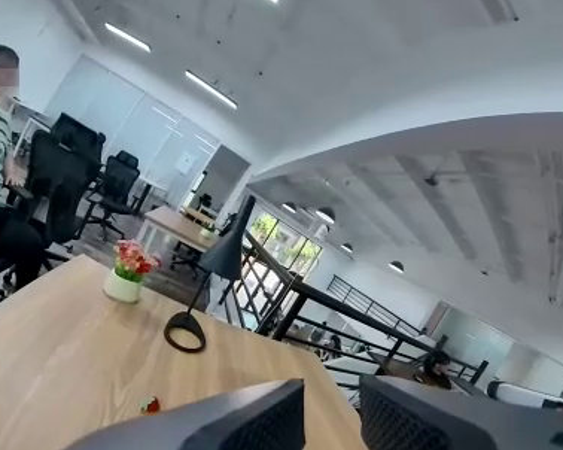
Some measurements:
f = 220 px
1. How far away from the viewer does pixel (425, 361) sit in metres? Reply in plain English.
Roughly 1.99 m.
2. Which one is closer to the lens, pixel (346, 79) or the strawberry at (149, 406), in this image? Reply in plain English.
The strawberry at (149, 406) is in front.
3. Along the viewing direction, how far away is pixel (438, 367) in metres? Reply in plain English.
I'd say 1.83 m.
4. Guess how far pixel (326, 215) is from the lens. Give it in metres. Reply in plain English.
Somewhere near 5.03 m.
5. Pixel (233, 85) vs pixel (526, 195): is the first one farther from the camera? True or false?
true
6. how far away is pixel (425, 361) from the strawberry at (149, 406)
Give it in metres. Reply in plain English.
They're about 2.84 m apart.
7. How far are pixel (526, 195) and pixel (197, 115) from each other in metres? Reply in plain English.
About 6.32 m, straight-line.
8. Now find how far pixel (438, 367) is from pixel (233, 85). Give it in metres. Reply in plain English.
Somewhere around 6.48 m.
